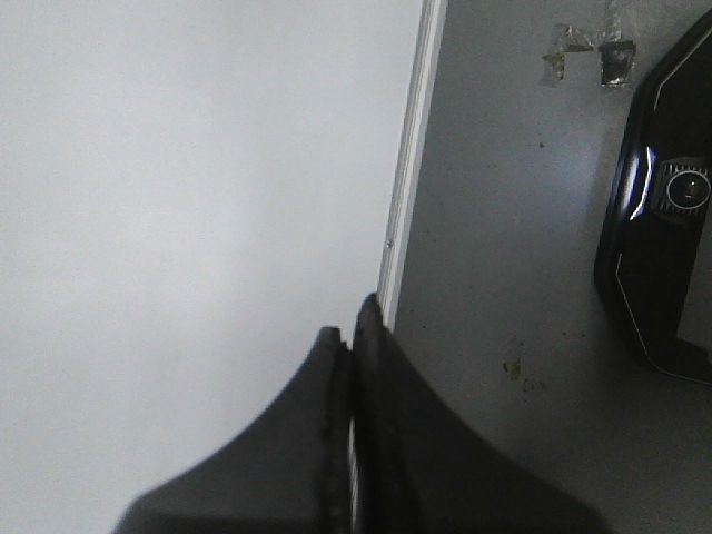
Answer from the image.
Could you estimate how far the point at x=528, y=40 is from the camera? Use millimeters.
About 888 mm.
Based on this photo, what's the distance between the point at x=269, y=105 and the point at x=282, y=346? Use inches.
About 4.9 in.
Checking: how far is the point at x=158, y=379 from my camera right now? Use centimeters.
About 26.3 cm.
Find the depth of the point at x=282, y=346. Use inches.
About 11.3 in.
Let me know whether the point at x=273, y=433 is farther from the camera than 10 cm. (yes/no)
No.
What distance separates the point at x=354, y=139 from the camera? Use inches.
About 10.5 in.
